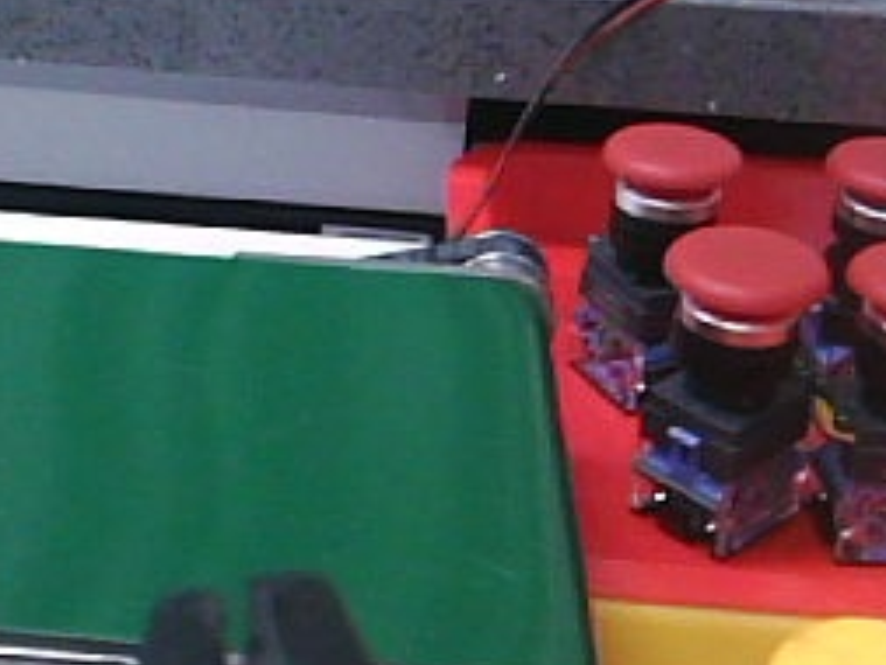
(1) Which way, right or left, should the red button located at x=754, y=274 be shifted to be centred horizontally in the image?
Solution: left
(2) Does the red button located at x=754, y=274 measure under 9.2 centimeters across?
Solution: Yes
